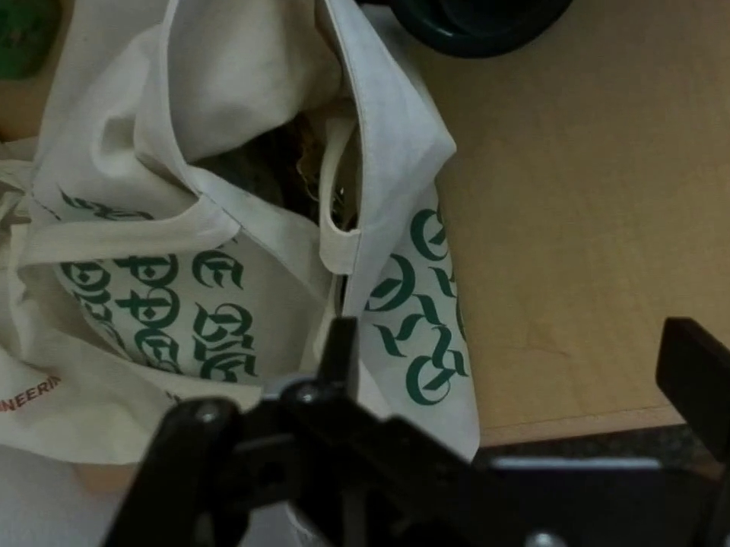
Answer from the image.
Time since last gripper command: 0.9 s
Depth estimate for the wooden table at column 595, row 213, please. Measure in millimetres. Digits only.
357

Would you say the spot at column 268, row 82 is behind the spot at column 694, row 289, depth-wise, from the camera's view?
no

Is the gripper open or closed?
The gripper is open, with a wide gap between its two black fingers.

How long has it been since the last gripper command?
It has been 0.9 s since the last gripper command.

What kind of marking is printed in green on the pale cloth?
It has ornate, blackletter-style lettering printed on it.

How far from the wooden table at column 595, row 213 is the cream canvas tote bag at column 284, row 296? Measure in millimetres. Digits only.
211

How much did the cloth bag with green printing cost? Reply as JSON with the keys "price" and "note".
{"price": null, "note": "The photo can't show what the bag cost."}

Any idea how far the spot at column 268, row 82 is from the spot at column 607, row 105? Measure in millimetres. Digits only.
203

